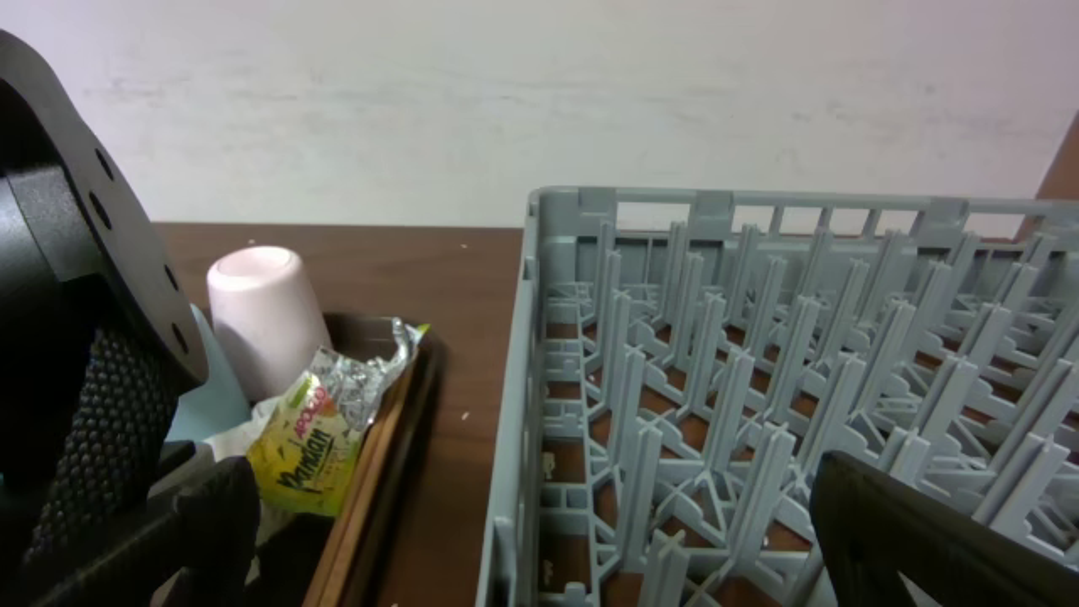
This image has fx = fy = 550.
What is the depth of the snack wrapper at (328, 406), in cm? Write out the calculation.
Real span: about 4.9 cm
Opposite edges: (290, 388), (368, 425)
Apparent span = sqrt((368 - 290)^2 + (425 - 388)^2) = 86 px
Distance = focal length * real span / apparent span = 550 * 4.9 / 86 = 31.3 cm
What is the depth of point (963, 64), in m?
0.521
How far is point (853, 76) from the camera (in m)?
0.529
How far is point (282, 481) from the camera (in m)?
0.279
